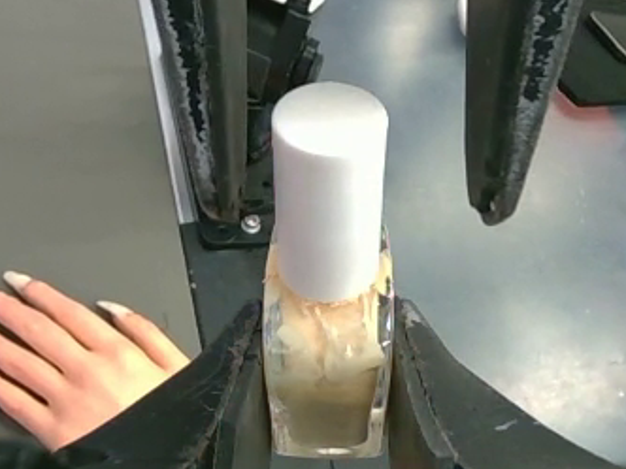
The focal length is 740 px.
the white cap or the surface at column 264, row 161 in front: white cap
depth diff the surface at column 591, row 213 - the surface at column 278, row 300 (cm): 53.5
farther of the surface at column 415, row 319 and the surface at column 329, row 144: surface at column 415, row 319
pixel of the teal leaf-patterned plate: can't see any teal leaf-patterned plate
